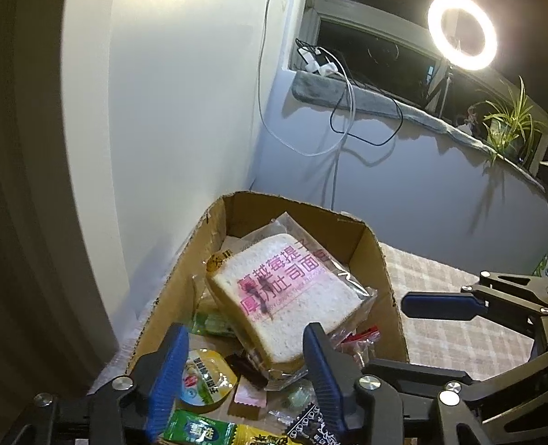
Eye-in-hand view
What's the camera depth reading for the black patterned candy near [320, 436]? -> ~14.1 cm
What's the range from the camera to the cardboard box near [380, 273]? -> ~24.7 cm
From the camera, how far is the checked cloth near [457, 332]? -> ~27.3 cm
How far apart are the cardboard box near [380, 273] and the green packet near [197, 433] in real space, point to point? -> ~20.3 cm
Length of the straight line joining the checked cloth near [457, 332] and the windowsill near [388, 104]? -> ~56.9 cm
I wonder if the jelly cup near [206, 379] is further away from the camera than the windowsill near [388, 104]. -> no
